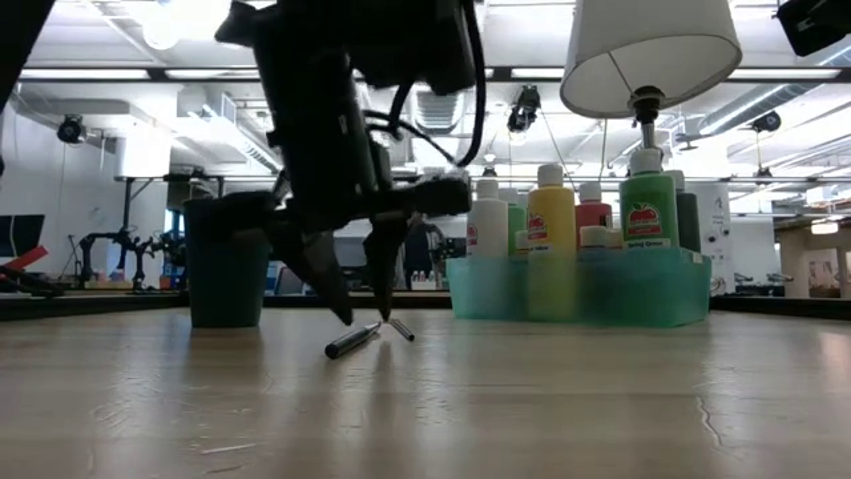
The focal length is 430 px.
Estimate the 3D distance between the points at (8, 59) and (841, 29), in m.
0.778
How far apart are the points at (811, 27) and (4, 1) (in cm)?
75.8
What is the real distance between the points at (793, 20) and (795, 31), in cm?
1.3
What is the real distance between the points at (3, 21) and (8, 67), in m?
0.036
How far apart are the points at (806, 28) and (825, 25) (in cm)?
1.5
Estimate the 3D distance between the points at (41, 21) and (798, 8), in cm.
73.7
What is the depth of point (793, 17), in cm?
46.6
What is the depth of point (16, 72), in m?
0.376
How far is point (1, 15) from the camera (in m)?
0.351
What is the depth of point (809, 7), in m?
0.453
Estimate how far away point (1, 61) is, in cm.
36.4
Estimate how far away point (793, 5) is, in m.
0.465
